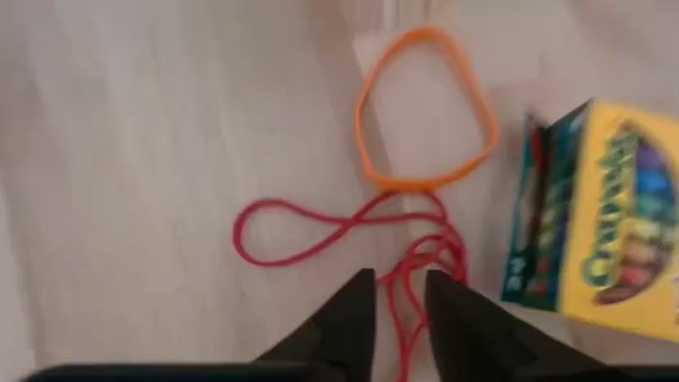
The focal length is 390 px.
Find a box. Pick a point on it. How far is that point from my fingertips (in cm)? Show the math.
Where the fingertips would meet: pixel (403, 290), depth ≈ 11.0 cm
Box: pixel (628, 260), depth ≈ 11.9 cm
Forward = object depth - fingertip depth = 11.9 - 11.0 = 0.9 cm
Right of the fingertips ≈ 7.0 cm
Down from the fingertips ≈ -0.7 cm
Distance = √(forward² + right² + down²) = √(0.9² + 7.0² + (-0.7)²) = 7.1 cm
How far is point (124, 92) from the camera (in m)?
0.147
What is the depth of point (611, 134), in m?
0.125
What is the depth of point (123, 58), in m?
0.148
